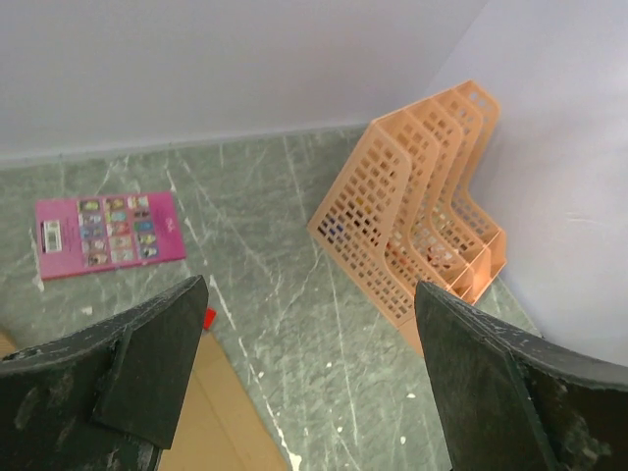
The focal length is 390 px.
Estimate depth: pixel (x=610, y=209).
Answer:
0.697 metres
does pixel (x=324, y=34) exceed 2 metres in distance from the camera
Answer:
No
How far is pixel (x=543, y=16) away from pixel (x=610, y=209)?
Answer:
0.383 metres
I'm trying to tell which is farther from the camera, pixel (x=543, y=16) or pixel (x=85, y=239).
Answer:
Pixel (x=543, y=16)
